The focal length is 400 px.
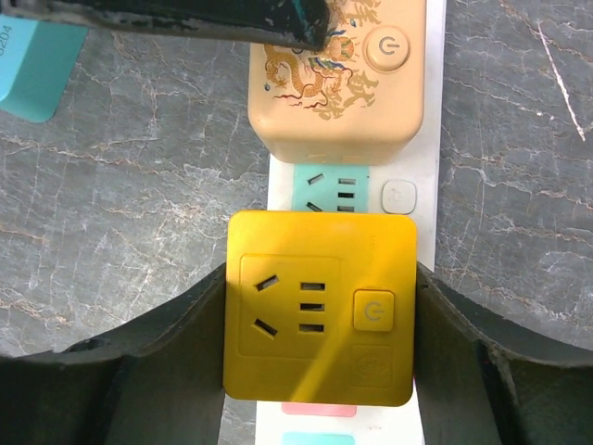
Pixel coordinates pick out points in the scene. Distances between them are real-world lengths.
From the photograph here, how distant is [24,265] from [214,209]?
0.107 meters

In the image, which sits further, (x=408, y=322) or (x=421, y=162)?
(x=421, y=162)

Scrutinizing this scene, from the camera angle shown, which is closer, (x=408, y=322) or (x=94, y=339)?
(x=94, y=339)

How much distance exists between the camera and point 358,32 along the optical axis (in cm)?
12.3

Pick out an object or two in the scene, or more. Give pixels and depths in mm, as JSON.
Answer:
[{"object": "yellow cube plug", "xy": [319, 307], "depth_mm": 122}]

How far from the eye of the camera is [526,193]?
20.4 cm

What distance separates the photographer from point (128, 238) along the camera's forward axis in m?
0.220

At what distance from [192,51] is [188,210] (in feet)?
0.281

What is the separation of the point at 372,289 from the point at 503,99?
5.88 inches

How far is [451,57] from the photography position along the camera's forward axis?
208 millimetres

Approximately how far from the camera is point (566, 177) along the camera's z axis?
0.663ft

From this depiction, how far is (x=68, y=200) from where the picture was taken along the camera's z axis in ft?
0.730

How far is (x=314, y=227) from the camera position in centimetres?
12.3

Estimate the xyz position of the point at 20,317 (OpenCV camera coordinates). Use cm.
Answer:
(-14.7, 5.1, 22.3)

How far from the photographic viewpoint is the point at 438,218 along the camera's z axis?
0.679 feet

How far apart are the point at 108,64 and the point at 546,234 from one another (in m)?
0.251

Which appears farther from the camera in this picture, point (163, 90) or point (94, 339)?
point (163, 90)

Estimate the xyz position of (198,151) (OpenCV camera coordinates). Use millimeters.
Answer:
(-52, -38, 217)
